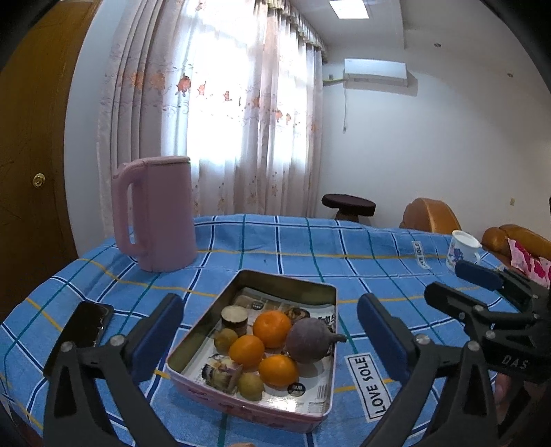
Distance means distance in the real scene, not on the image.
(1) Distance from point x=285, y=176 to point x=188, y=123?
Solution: That's roughly 119cm.
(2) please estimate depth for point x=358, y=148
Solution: That's 230cm.
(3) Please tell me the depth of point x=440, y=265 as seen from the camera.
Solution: Looks like 44cm.
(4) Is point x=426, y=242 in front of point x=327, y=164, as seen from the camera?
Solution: yes
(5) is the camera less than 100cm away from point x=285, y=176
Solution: no
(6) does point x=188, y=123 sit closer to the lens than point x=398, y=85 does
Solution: yes
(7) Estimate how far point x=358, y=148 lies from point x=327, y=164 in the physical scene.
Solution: 46cm or so.
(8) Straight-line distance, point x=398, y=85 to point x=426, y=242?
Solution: I'd say 252cm.
